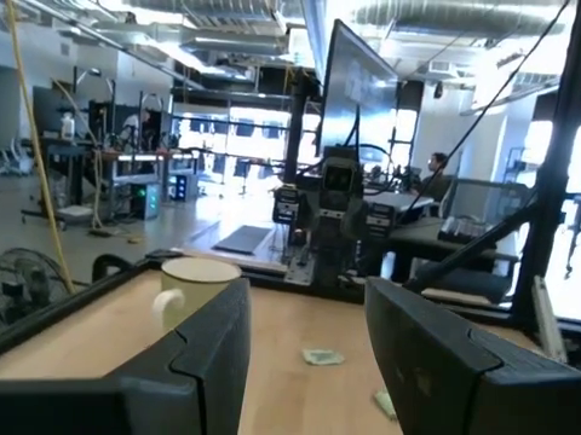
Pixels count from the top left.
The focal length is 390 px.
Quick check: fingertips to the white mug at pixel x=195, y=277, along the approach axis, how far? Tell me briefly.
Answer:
30.2 cm forward.
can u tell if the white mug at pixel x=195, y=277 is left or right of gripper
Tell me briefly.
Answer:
The white mug at pixel x=195, y=277? left.
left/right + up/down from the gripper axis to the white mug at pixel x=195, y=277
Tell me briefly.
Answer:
It's 9.6 cm left and 15.7 cm down.
